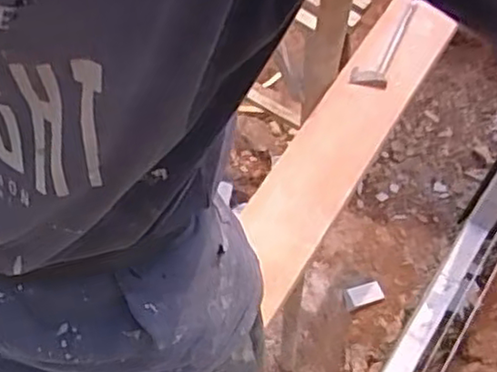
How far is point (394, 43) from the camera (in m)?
1.65
